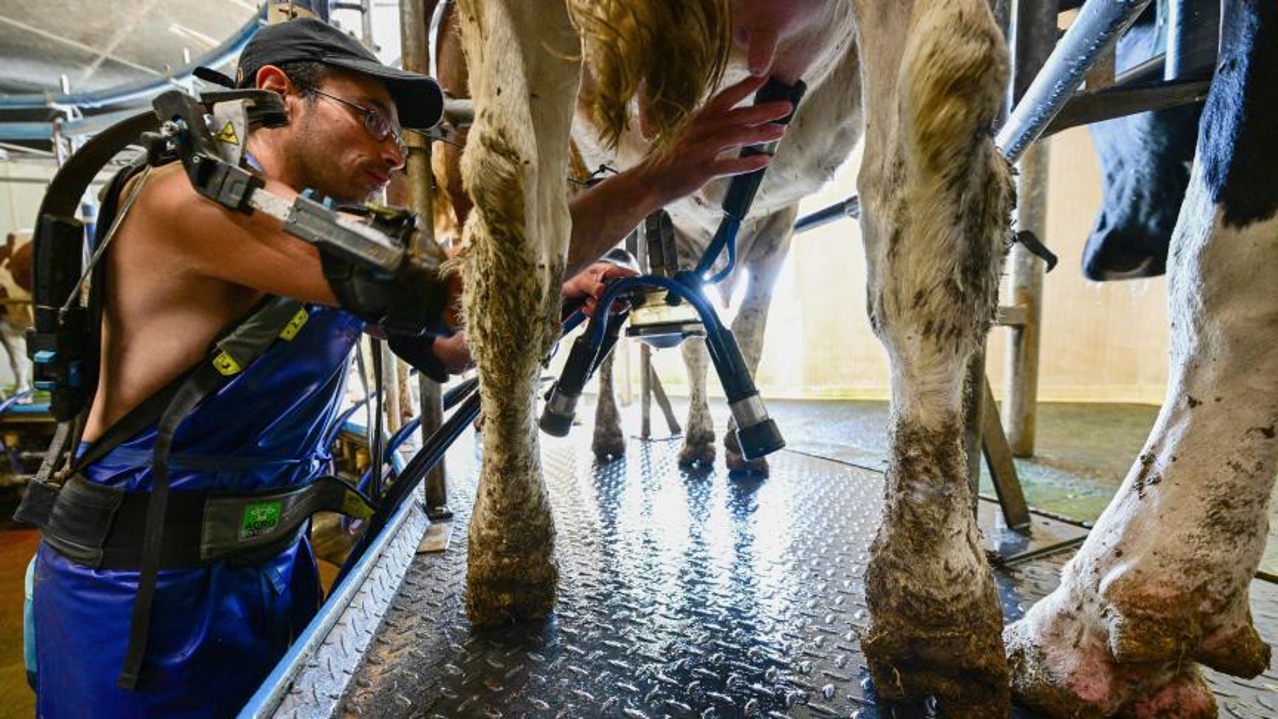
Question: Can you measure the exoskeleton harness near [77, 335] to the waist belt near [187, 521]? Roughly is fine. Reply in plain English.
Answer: I'd say 238 millimeters.

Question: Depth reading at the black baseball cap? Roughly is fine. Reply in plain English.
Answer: Roughly 904 millimeters.

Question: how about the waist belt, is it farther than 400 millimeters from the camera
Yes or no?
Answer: Yes.

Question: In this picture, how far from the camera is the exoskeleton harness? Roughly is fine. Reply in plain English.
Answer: Roughly 753 millimeters from the viewpoint.

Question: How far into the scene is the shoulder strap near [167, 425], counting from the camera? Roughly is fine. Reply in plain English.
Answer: Roughly 736 millimeters.

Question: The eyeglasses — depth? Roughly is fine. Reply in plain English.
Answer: Approximately 931 millimeters.

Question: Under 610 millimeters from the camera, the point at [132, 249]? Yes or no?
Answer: No.

